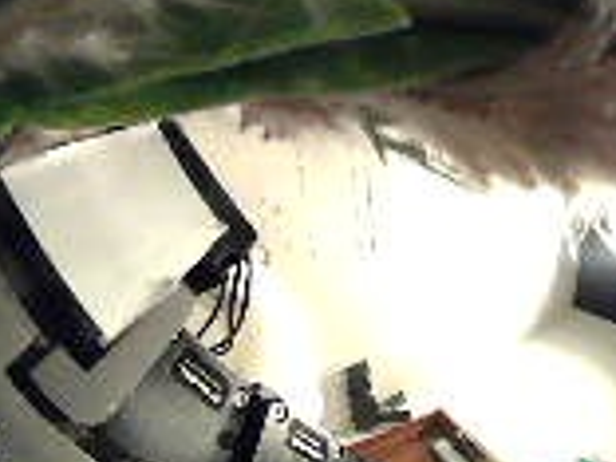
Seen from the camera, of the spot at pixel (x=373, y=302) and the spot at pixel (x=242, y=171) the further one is the spot at pixel (x=373, y=302).
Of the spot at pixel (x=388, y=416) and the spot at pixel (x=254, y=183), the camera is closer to the spot at pixel (x=254, y=183).
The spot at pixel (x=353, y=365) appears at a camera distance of 4.2 ft.
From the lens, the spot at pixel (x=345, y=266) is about 3.9 ft away.
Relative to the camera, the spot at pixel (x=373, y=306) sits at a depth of 4.1 ft.
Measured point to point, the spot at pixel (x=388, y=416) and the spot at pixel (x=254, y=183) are 4.0 ft apart.
